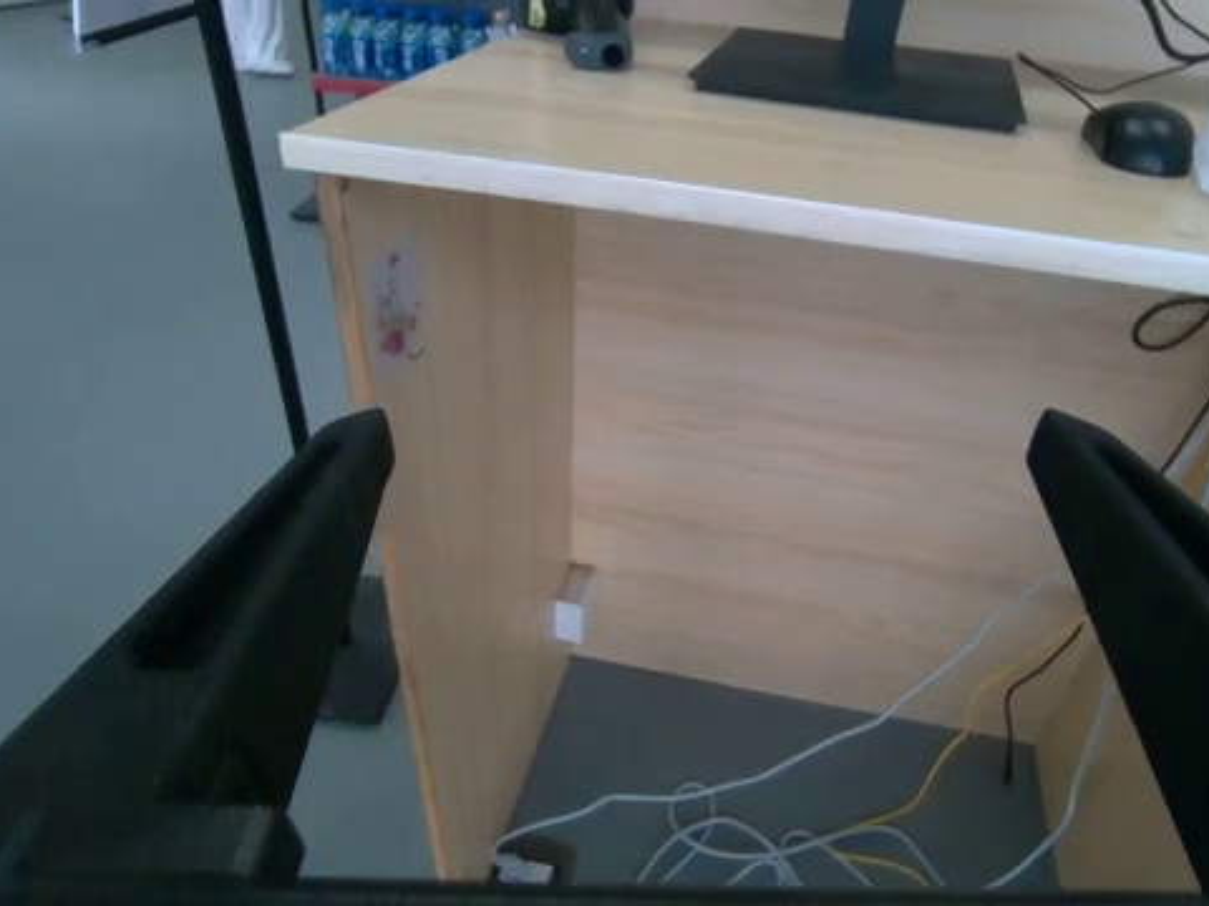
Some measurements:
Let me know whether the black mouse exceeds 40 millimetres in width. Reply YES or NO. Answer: YES.
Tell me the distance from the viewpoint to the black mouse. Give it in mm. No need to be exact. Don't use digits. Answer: Four hundred seventy-nine millimetres.
